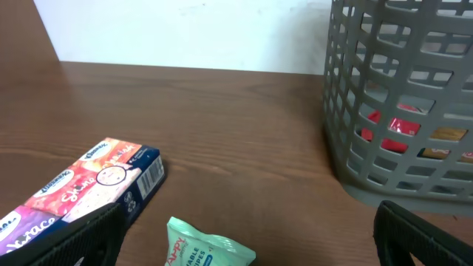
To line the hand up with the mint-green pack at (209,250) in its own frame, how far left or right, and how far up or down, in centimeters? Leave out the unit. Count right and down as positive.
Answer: -2.4, 10.7
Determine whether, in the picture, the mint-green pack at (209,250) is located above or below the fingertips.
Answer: below
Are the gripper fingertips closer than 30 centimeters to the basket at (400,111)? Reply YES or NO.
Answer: YES
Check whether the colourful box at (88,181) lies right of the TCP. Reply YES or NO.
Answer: NO
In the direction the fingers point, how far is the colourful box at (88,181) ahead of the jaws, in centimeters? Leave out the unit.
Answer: 11.5
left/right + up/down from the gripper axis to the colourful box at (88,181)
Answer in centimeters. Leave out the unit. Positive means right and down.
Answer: -14.4, 7.1
